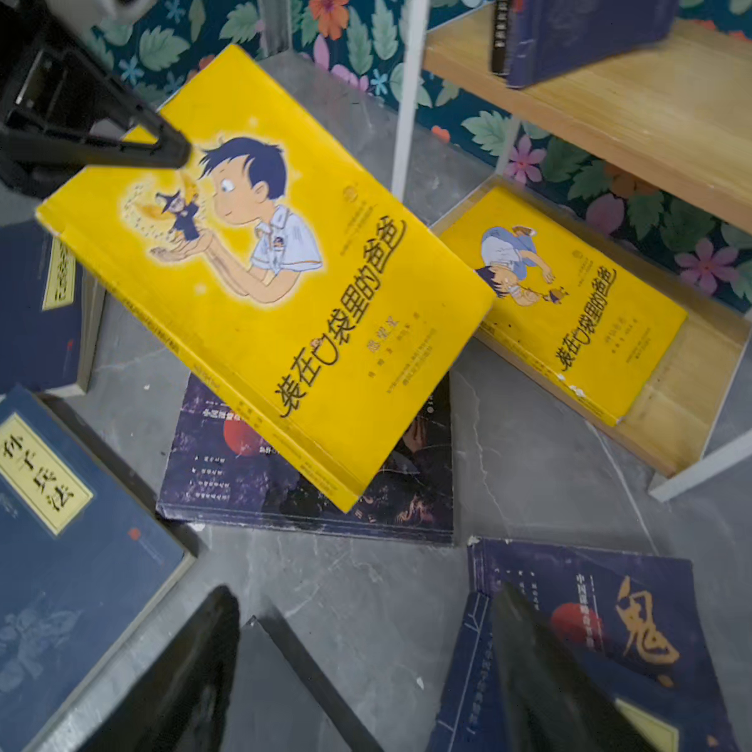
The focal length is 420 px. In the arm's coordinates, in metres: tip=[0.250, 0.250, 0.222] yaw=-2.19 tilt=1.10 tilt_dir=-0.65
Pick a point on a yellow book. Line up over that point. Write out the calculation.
Yellow book: at (267, 259)
Going straight down, the gripper lands at: (333, 661)
Error right in the image ≈ -0.045 m
Error up in the image ≈ 0.165 m
Image right, in the arm's axes = (cos(yaw), sin(yaw)) = (cos(-2.19), sin(-2.19)) = (-0.580, -0.814)
Image up, in the arm's axes = (-sin(yaw), cos(yaw)) = (0.814, -0.580)
Move = error right · image right + error up · image up = -0.045 · (-0.580, -0.814) + 0.165 · (0.814, -0.580) = (0.160, -0.059) m
Goal = tip + move = (0.250, 0.250) + (0.160, -0.059) = (0.410, 0.191) m
Length of the move = √(0.160² + (-0.059)²) = 0.171 m
Lined up before the move (within 0.02 m)? 0.171 ≥ 0.02, so no
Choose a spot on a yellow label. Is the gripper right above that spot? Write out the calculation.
Yellow label: at (51, 489)
Going straight down, the gripper lands at: (333, 661)
Error right in the image ≈ -0.198 m
Error up in the image ≈ 0.092 m
Image right, in the arm's axes = (cos(yaw), sin(yaw)) = (cos(-2.19), sin(-2.19)) = (-0.580, -0.814)
Image up, in the arm's axes = (-sin(yaw), cos(yaw)) = (0.814, -0.580)
Move = error right · image right + error up · image up = -0.198 · (-0.580, -0.814) + 0.092 · (0.814, -0.580) = (0.190, 0.108) m
Goal = tip + move = (0.250, 0.250) + (0.190, 0.108) = (0.440, 0.358) m
Length of the move = √(0.190² + 0.108²) = 0.219 m
Lined up (within 0.02 m)? 0.219 ≥ 0.02, so no
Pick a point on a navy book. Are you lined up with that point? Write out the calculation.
Navy book: at (13, 559)
Going straight down, the gripper lands at: (333, 661)
Error right in the image ≈ -0.208 m
Error up in the image ≈ 0.051 m
Image right, in the arm's axes = (cos(yaw), sin(yaw)) = (cos(-2.19), sin(-2.19)) = (-0.580, -0.814)
Image up, in the arm's axes = (-sin(yaw), cos(yaw)) = (0.814, -0.580)
Move = error right · image right + error up · image up = -0.208 · (-0.580, -0.814) + 0.051 · (0.814, -0.580) = (0.162, 0.140) m
Goal = tip + move = (0.250, 0.250) + (0.162, 0.140) = (0.412, 0.390) m
Length of the move = √(0.162² + 0.140²) = 0.214 m
Lined up (within 0.02 m)? 0.214 ≥ 0.02, so no
